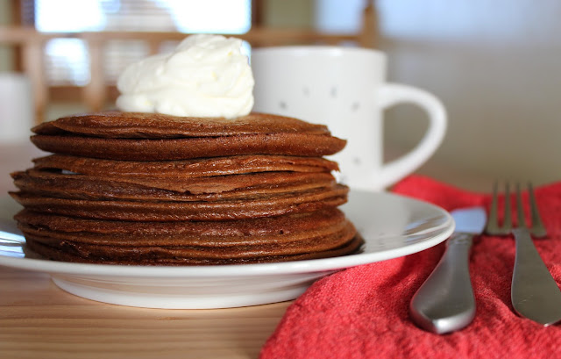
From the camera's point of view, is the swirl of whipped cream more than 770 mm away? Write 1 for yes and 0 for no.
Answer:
0
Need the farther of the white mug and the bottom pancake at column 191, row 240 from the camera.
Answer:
The white mug
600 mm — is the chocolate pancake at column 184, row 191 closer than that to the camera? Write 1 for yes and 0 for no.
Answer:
1
